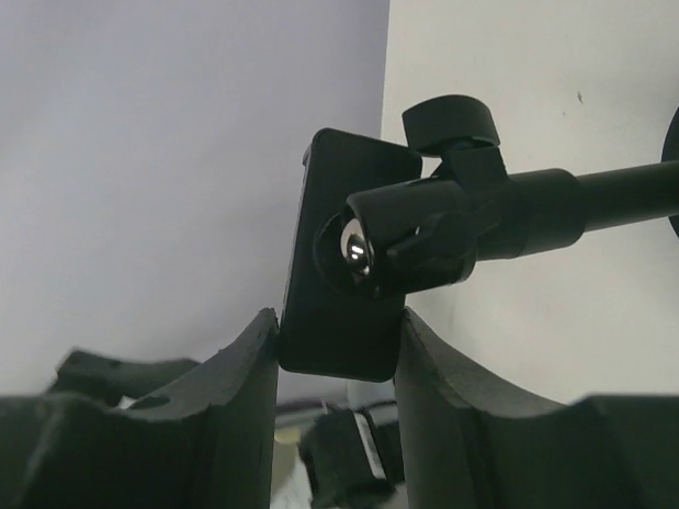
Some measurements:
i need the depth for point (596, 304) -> 24.8 cm
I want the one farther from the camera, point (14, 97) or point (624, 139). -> Point (14, 97)
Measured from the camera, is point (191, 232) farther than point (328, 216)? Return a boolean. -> True
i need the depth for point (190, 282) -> 62.5 cm
